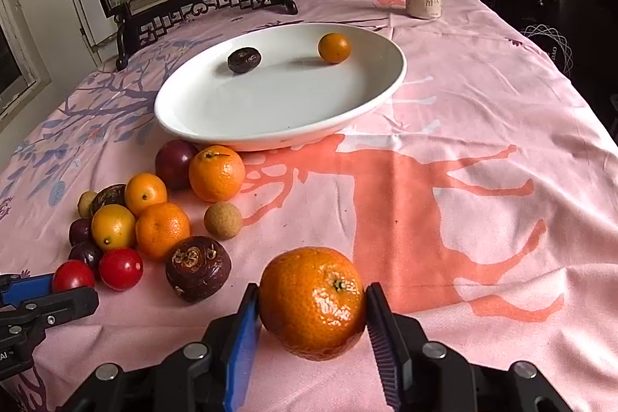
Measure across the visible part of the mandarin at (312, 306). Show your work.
Physical size ≈ 4.3 cm
Opposite edges: (312, 246), (312, 360)
Size in the image = 360 - 246 = 114 px
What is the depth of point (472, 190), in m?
0.194
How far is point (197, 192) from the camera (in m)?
0.207
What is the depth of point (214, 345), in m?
0.078
